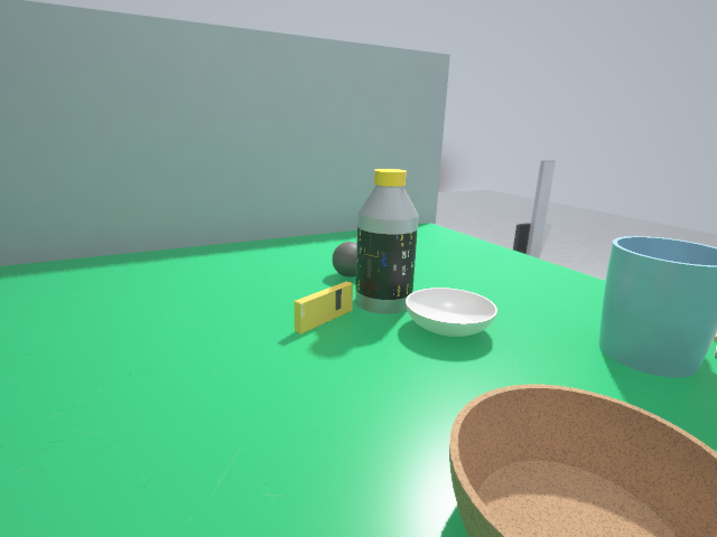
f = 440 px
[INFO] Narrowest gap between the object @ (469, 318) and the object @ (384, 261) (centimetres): 1.1
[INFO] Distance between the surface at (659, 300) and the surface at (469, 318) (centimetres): 15.0
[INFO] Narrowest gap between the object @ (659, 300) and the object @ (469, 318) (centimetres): 8.6
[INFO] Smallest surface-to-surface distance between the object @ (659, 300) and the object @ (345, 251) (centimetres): 24.8
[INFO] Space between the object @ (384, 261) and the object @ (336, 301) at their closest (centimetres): 1.1
